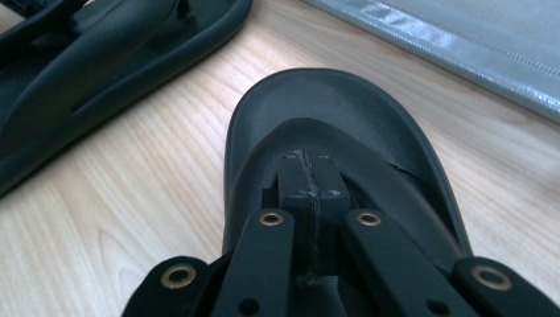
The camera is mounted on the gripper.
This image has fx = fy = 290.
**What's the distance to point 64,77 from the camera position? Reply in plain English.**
Its depth is about 6.7 in.

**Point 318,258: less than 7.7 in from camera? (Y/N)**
Y

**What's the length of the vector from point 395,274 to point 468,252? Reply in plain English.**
I get 3.1 in.

